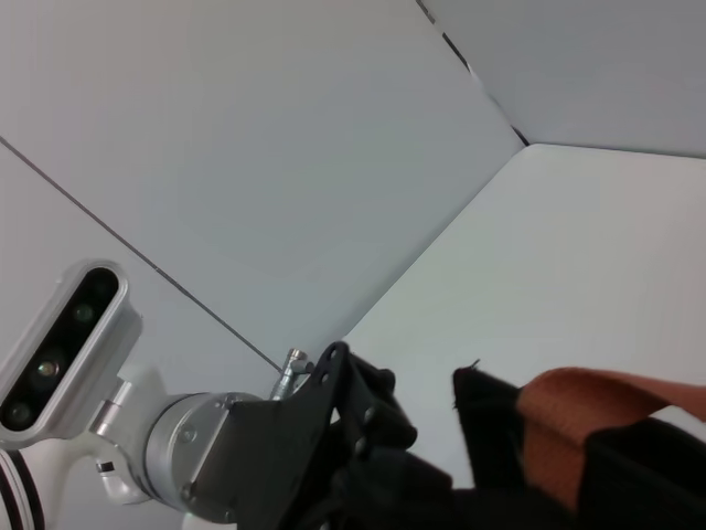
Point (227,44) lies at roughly 27.7 inches from the camera.
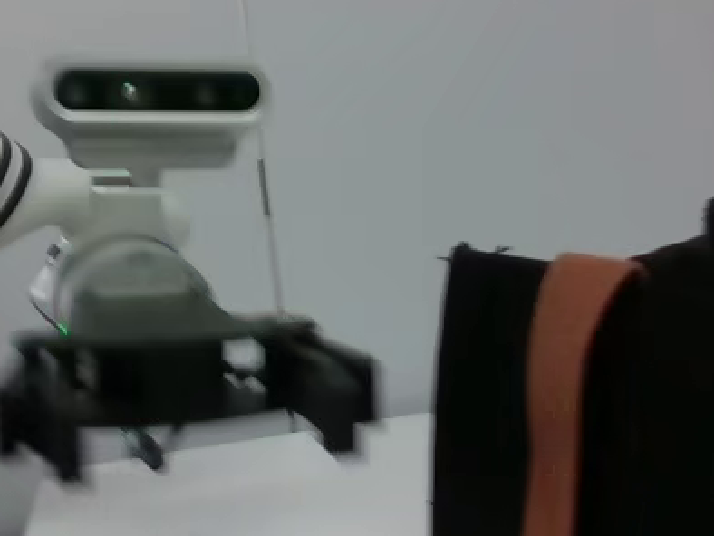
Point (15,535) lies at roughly 32.9 inches from the camera.
